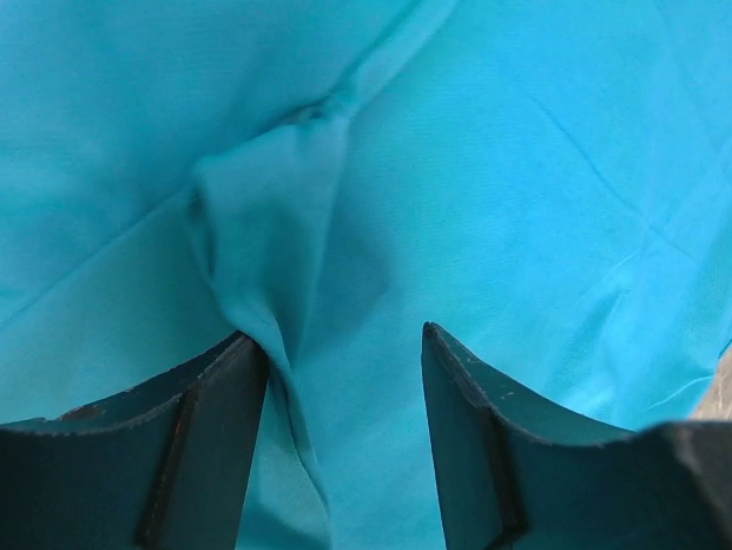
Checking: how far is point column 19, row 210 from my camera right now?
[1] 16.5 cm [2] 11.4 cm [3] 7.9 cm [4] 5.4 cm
2
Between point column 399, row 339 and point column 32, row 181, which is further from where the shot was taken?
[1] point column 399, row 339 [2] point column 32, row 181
1
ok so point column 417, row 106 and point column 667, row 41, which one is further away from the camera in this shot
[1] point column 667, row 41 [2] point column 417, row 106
1
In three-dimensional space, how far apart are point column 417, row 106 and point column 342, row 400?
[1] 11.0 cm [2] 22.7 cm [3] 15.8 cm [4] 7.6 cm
1
